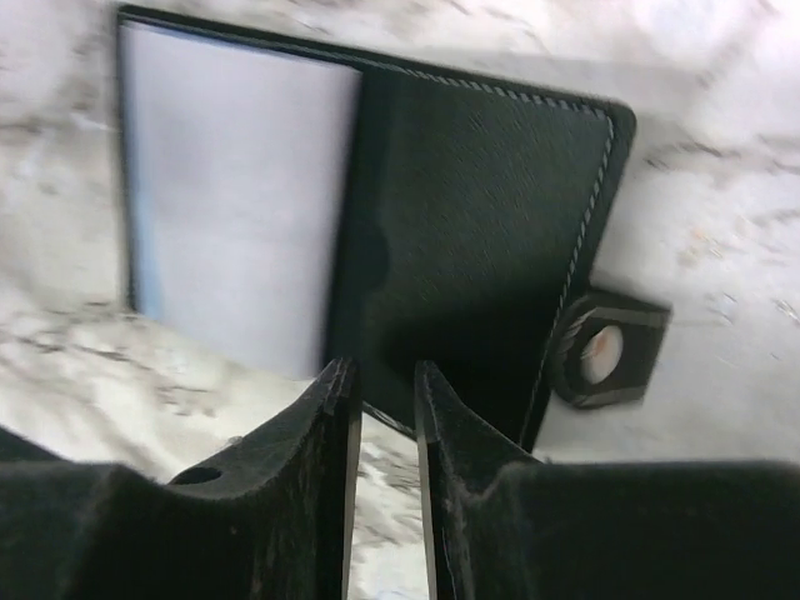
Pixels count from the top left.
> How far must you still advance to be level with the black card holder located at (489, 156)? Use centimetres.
Close to 2.9 centimetres.
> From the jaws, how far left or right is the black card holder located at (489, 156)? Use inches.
It comes to 1.0 inches to the right.
